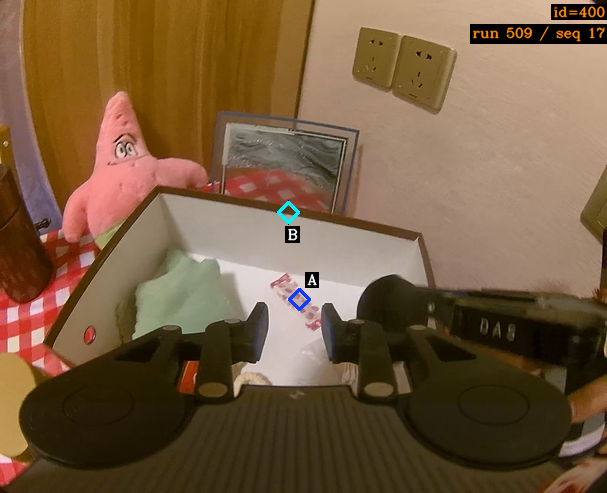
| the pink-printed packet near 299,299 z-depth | 0.373 metres |
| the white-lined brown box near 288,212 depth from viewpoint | 0.332 metres |
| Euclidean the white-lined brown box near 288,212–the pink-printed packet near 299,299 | 0.120 metres |
